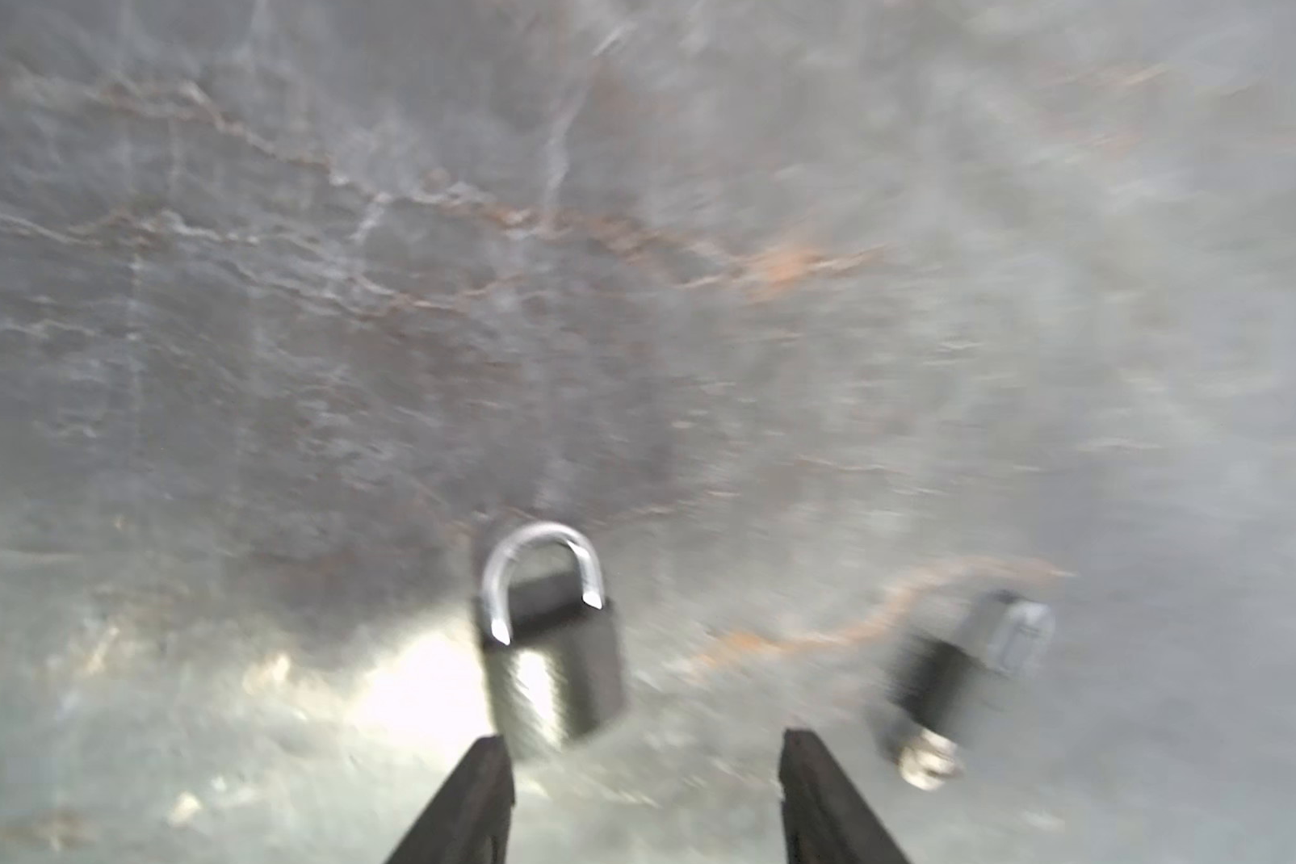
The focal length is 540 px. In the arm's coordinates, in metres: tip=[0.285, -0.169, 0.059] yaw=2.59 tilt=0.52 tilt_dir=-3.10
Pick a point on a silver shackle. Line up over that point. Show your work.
Silver shackle: at (542, 532)
Going straight down, the gripper lands at: (558, 659)
Offset right in the image ≈ -0.001 m
Offset up in the image ≈ 0.028 m
Image right, in the arm's axes = (cos(yaw), sin(yaw)) = (cos(2.59), sin(2.59)) = (-0.852, 0.524)
Image up, in the arm's axes = (-sin(yaw), cos(yaw)) = (-0.524, -0.852)
Move = offset right × image right + offset up × image up = -0.001 × (-0.852, 0.524) + 0.028 × (-0.524, -0.852) = (-0.014, -0.024) m
Target = tip + move = (0.285, -0.169) + (-0.014, -0.024) = (0.271, -0.193) m
Distance to move = √((-0.014)² + (-0.024)²) = 0.028 m
Lined up before moving (within 0.02 m)? 0.028 ≥ 0.02, so no
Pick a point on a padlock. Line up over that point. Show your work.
Padlock: at (547, 619)
Going straight down, the gripper lands at: (558, 659)
Offset right in the image ≈ 0.000 m
Offset up in the image ≈ 0.008 m
Image right, in the arm's axes = (cos(yaw), sin(yaw)) = (cos(2.59), sin(2.59)) = (-0.852, 0.524)
Image up, in the arm's axes = (-sin(yaw), cos(yaw)) = (-0.524, -0.852)
Move = offset right × image right + offset up × image up = 0.000 × (-0.852, 0.524) + 0.008 × (-0.524, -0.852) = (-0.004, -0.007) m
Target = tip + move = (0.285, -0.169) + (-0.004, -0.007) = (0.281, -0.176) m
Distance to move = √((-0.004)² + (-0.007)²) = 0.008 m
Lined up before moving (within 0.02 m)? 0.008 < 0.02, so yes
